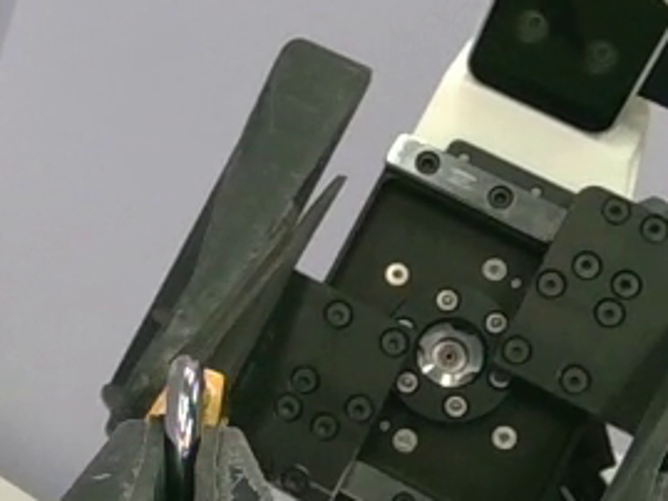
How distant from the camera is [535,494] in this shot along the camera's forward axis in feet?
0.877

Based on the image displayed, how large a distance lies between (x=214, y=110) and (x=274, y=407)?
2.210 feet

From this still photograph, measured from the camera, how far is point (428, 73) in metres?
0.861

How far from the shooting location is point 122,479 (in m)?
0.113

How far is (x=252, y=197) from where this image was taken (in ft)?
0.780

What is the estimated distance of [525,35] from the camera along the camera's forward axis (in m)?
0.276

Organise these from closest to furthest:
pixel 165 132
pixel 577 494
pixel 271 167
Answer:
pixel 271 167
pixel 577 494
pixel 165 132

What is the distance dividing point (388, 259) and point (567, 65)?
6.4 centimetres

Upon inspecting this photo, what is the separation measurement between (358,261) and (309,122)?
39 mm

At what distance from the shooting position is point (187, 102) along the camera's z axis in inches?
36.03

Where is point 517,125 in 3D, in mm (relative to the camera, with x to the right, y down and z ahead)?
(46, -32, 285)

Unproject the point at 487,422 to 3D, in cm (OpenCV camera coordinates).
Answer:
(3.7, 4.3, 26.9)

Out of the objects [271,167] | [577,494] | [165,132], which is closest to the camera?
[271,167]

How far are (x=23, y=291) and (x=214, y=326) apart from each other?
82.9 cm

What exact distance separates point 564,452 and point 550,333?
0.099 ft

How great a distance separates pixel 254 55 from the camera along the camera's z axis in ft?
2.924

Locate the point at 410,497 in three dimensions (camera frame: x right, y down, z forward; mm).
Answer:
(18, 60, 259)

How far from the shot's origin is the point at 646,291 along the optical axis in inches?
10.28

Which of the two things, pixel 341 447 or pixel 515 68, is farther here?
pixel 515 68

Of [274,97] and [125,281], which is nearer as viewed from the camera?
[274,97]

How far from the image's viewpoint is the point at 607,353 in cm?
26.0

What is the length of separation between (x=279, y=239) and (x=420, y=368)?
0.195ft

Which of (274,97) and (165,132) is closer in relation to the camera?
(274,97)
